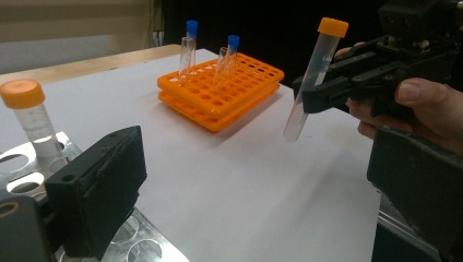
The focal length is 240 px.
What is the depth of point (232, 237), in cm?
23.3
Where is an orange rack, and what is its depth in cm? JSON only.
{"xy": [211, 104], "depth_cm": 33.4}
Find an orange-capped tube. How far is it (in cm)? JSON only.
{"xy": [21, 92], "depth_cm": 14.5}
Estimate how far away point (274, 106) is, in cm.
46.6
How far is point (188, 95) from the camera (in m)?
0.342
